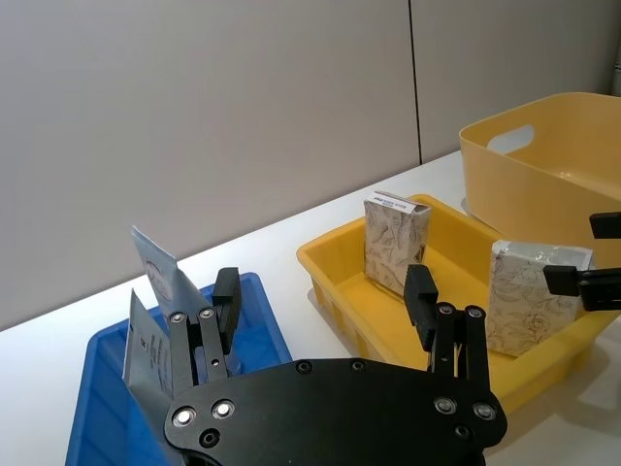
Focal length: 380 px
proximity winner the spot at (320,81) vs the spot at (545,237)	The spot at (545,237)
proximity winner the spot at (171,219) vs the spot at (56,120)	The spot at (56,120)
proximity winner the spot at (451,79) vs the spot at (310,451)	The spot at (310,451)
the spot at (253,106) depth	543 mm
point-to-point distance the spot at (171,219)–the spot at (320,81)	303 mm
